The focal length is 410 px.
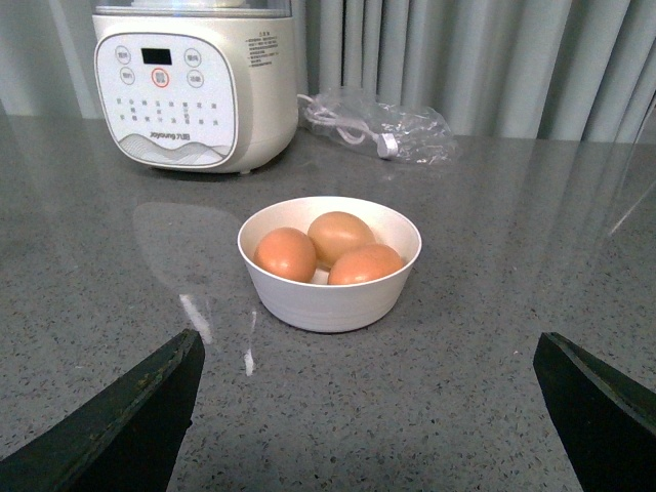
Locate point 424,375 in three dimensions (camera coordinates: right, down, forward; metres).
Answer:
(0.054, 0.070, 0.230)

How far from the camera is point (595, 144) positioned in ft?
2.114

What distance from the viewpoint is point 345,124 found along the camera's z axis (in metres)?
0.604

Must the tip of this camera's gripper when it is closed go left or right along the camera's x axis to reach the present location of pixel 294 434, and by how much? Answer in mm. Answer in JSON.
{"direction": "left", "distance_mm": 25}

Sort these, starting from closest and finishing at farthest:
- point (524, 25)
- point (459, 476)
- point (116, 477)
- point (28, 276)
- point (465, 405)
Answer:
point (116, 477), point (459, 476), point (465, 405), point (28, 276), point (524, 25)

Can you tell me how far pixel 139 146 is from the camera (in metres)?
0.445

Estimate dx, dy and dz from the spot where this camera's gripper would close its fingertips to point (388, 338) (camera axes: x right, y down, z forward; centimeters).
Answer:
(2.9, 3.2, 15.5)

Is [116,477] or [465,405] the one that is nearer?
[116,477]

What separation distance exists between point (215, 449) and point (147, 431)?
0.130 meters

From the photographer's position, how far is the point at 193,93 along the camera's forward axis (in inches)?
16.03

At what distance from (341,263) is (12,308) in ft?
0.746

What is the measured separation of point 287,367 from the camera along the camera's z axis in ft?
0.767

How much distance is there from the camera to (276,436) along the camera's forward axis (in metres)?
0.196

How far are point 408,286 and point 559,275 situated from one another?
0.408 feet

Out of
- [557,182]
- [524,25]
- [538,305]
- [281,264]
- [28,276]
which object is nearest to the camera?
[281,264]

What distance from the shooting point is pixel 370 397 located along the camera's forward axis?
0.711 ft

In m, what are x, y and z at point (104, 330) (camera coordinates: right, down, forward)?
(-0.143, 0.051, 0.258)

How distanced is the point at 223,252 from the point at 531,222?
11.57 inches

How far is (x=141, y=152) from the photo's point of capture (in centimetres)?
44.8

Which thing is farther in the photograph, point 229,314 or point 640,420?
point 229,314

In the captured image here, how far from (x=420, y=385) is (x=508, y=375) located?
0.172ft

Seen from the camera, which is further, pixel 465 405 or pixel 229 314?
pixel 229 314

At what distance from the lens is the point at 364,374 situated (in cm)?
23.0

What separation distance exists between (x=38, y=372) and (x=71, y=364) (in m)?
0.016

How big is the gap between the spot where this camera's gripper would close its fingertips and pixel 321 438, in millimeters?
118

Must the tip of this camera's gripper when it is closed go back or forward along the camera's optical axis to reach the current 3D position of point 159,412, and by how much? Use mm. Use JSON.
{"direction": "back", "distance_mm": 21}

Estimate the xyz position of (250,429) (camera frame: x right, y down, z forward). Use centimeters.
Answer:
(-3.8, 8.8, 19.9)
